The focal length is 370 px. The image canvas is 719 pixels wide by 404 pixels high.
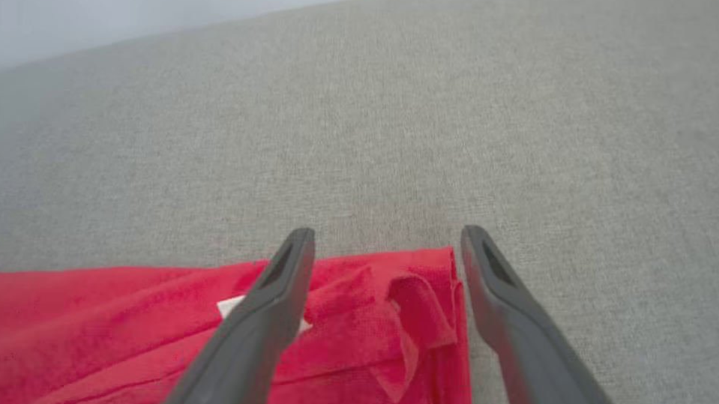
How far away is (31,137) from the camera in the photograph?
310mm

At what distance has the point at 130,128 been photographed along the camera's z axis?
0.957 ft

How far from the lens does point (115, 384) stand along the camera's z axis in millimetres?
175

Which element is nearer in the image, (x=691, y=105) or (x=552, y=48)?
(x=691, y=105)

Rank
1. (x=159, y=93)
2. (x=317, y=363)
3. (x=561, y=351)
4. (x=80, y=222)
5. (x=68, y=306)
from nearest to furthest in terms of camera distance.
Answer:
(x=561, y=351), (x=317, y=363), (x=68, y=306), (x=80, y=222), (x=159, y=93)

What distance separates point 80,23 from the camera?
0.551 meters

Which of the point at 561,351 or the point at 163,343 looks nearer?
the point at 561,351

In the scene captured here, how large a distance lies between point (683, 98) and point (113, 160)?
38.8cm

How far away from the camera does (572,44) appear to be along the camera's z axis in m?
0.264

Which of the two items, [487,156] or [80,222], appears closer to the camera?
[487,156]

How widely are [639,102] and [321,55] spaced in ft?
0.768

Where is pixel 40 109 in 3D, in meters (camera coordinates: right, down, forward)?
(-0.269, -0.077, 0.334)

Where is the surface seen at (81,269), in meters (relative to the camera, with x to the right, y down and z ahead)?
(-0.155, 0.038, 0.215)

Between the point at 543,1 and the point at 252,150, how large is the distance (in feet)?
0.890

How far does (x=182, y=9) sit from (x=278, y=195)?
1.465 feet

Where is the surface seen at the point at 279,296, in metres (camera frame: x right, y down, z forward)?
(-0.018, 0.021, 0.083)

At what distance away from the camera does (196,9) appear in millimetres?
538

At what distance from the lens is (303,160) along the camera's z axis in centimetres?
23.8

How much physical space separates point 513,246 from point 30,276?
27.1 cm

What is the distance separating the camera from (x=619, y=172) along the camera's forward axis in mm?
193

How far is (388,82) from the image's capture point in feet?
0.879

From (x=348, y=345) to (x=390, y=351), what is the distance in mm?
20

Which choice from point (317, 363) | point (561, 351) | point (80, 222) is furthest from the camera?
point (80, 222)
